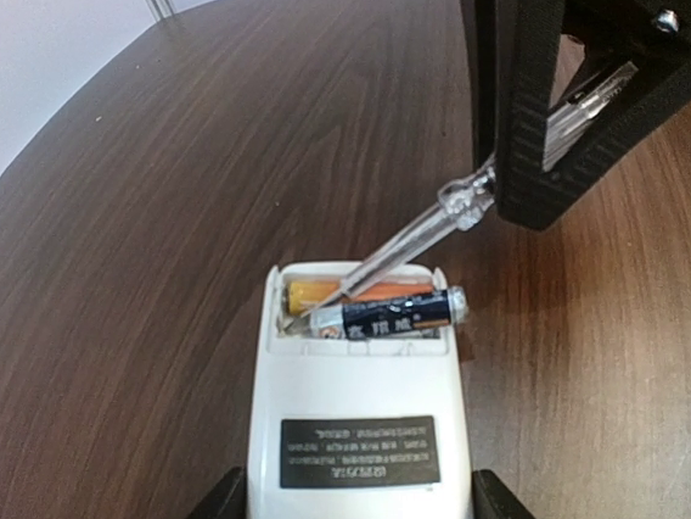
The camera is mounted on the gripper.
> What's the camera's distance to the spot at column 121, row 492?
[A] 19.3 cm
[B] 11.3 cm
B
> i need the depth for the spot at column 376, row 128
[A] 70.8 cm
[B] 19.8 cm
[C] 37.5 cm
B
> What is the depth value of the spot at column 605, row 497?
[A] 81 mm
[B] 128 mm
A
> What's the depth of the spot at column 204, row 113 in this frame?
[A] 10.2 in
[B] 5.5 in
A
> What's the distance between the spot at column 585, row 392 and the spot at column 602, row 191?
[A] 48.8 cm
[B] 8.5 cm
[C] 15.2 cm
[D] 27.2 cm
B
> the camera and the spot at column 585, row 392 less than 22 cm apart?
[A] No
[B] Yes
B
